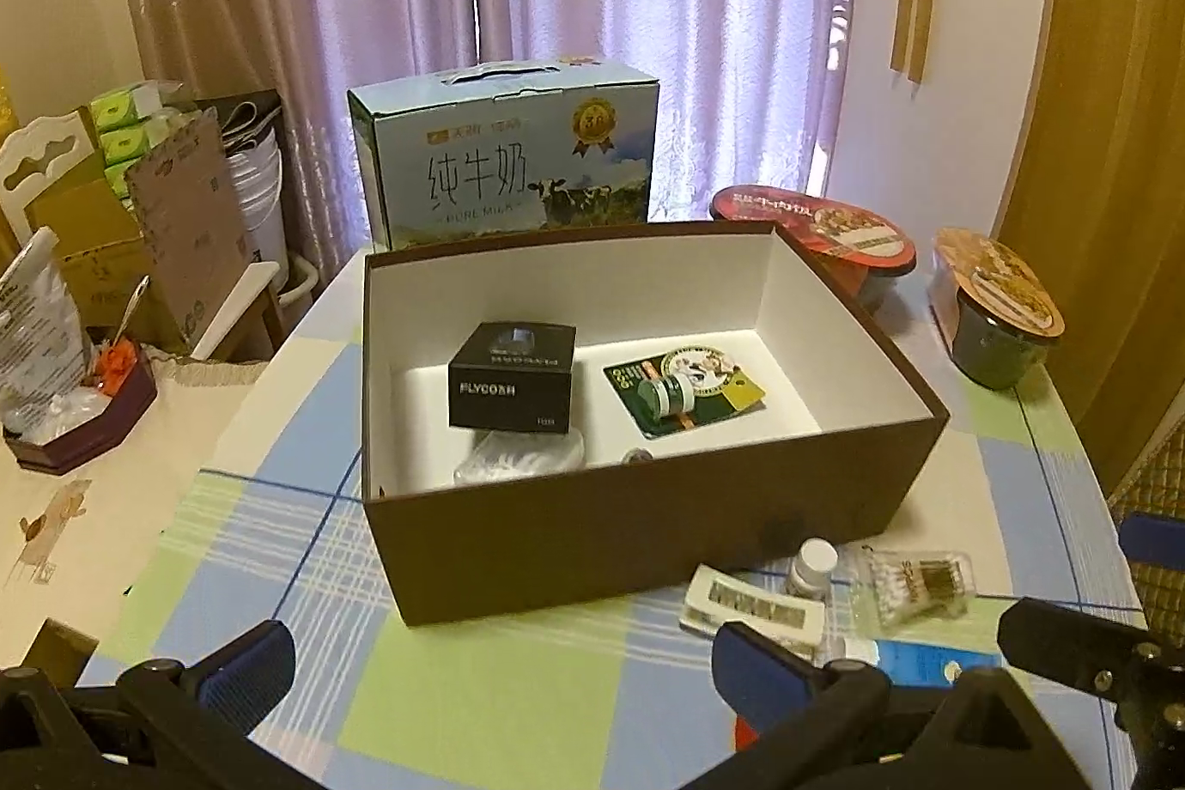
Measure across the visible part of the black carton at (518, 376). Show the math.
Physical size ≈ 7.7 cm
Edges: (449, 373), (571, 379)
Size in the image = √((571 - 449)² + (379 - 373)²) = 122 px
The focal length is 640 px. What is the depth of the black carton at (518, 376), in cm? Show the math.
Depth = focal length · physical size / size in the image = 640 · 7.7 / 122 = 40.4 cm
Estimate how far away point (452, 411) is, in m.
0.41
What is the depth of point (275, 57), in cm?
126.8
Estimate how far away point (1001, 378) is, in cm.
47.4
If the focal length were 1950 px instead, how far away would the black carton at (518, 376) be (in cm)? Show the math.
Depth = focal length · physical size / size in the image = 1950 · 7.7 / 122 = 123.1 cm
